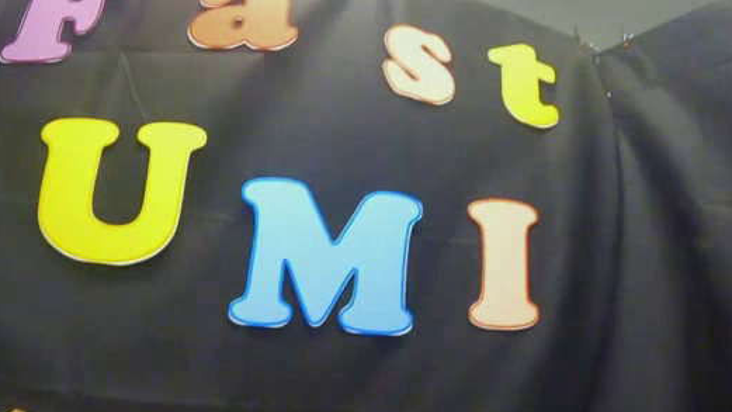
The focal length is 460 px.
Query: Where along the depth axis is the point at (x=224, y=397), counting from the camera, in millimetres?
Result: 711 millimetres.
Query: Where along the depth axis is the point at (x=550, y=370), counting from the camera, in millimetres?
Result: 924 millimetres.
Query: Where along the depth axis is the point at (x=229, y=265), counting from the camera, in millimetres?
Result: 774 millimetres.
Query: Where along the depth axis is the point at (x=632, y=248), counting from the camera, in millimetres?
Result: 966 millimetres.
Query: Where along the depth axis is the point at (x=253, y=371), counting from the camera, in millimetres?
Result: 740 millimetres.
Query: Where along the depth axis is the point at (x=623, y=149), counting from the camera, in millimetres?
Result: 1078 millimetres.
